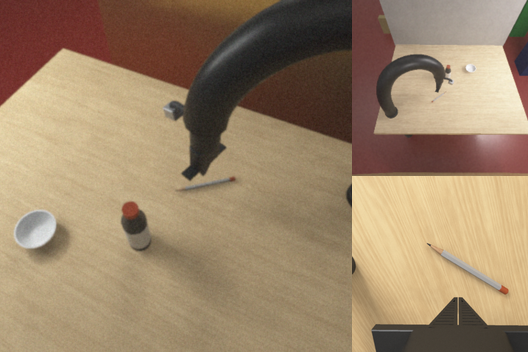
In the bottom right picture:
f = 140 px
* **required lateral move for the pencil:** right
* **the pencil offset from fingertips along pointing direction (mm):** 68
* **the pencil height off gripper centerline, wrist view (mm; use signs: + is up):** 9
